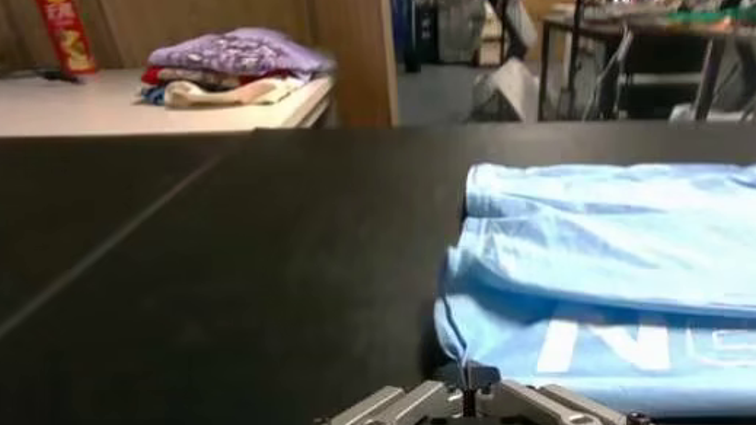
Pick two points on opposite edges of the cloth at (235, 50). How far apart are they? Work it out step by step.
Actual span ≈ 28.9 cm
Edges: (156, 49), (318, 53)
Apparent span = √((318 − 156)² + (53 − 49)²) = 162 px
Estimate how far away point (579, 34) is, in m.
2.159
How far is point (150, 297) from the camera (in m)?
0.292
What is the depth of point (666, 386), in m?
0.221
